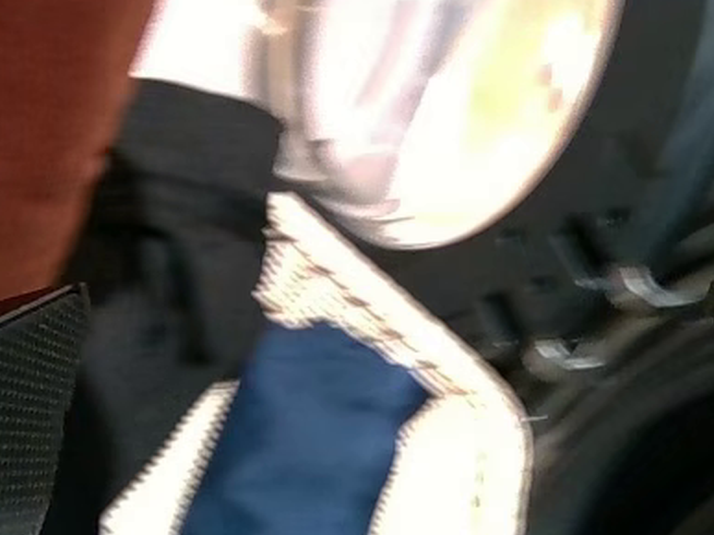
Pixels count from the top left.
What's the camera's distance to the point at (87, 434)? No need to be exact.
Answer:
26 cm.
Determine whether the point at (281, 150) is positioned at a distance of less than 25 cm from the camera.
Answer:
no
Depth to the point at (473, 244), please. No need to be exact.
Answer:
41 cm, roughly.
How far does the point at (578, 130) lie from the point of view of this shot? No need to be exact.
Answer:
36 cm.
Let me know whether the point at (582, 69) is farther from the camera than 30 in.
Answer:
no
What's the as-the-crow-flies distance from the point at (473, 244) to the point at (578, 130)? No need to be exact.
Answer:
Around 9 cm, point to point.
